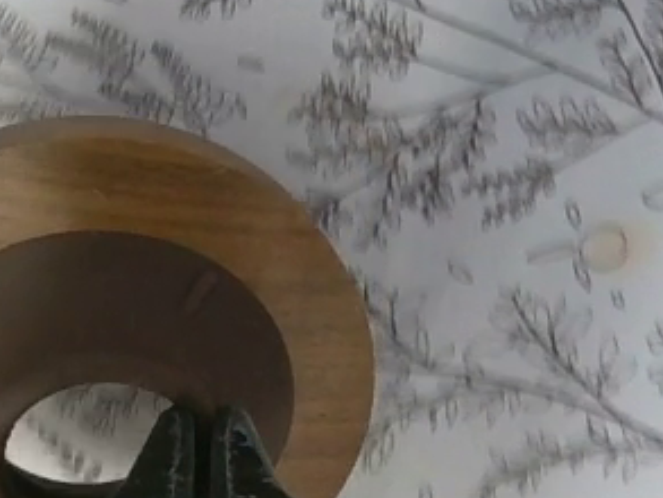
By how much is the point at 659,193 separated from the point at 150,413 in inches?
4.45

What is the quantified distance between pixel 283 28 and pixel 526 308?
0.074m

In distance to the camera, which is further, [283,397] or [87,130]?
[283,397]

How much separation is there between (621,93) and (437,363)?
63mm

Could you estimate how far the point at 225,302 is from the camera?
143mm

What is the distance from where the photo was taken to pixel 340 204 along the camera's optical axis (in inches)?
7.00

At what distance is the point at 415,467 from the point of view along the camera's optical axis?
0.652 ft

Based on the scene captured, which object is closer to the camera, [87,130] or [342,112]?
[87,130]

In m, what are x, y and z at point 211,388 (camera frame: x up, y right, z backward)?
(-0.023, -0.020, -0.145)

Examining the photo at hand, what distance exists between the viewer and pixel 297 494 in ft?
0.537

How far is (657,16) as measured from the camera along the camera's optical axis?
0.169 m

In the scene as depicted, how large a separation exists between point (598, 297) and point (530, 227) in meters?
0.021

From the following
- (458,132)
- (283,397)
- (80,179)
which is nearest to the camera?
(80,179)

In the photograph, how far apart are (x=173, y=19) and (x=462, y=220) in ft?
0.222

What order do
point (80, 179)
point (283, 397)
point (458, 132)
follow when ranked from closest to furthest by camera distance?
point (80, 179) < point (283, 397) < point (458, 132)

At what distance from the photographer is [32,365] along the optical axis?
0.133 metres

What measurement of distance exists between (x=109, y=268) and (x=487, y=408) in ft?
0.315

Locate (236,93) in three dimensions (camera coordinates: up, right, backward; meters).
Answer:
(0.029, -0.018, -0.170)

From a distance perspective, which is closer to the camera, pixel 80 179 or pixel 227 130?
pixel 80 179

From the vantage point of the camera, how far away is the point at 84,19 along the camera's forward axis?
16.4 cm

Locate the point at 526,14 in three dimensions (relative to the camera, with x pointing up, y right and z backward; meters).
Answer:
(0.041, 0.034, -0.168)

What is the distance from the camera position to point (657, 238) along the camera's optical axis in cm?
18.3

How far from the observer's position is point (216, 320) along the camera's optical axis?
14.3 centimetres
